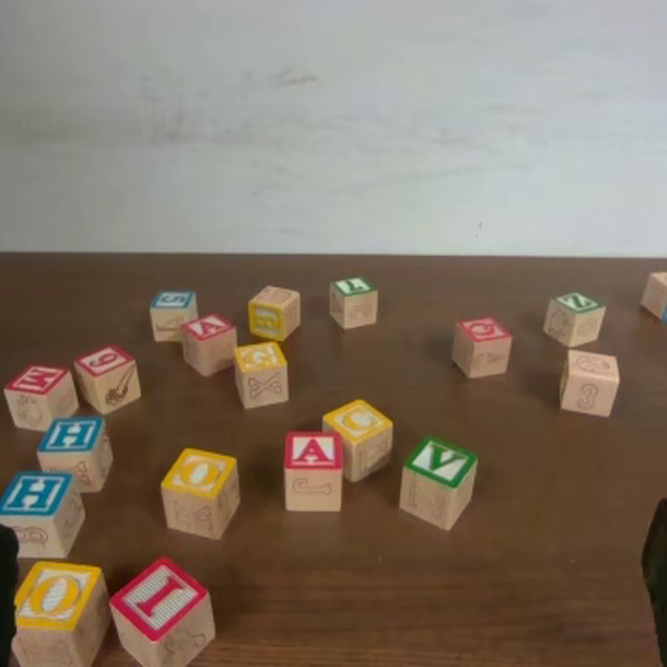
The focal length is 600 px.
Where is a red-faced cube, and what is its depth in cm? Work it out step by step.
Position in the image: (41, 391)
Edge pixels: (9, 407), (72, 386)
Size in pixels = sqrt((72 - 9)^2 + (407 - 386)^2) = 66 px
Actual size: about 3.9 cm
Distance from the camera = focal length * actual size / size in pixels = 600 * 3.9 / 66 = 35.5 cm
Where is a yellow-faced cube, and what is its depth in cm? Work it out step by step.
Position in the image: (202, 488)
Edge pixels: (192, 532), (208, 452)
Size in pixels = sqrt((208 - 192)^2 + (532 - 452)^2) = 82 px
Actual size: about 4.1 cm
Distance from the camera = focal length * actual size / size in pixels = 600 * 4.1 / 82 = 30.0 cm
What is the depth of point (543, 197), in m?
0.585
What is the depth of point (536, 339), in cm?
47.5
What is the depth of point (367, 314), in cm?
49.3
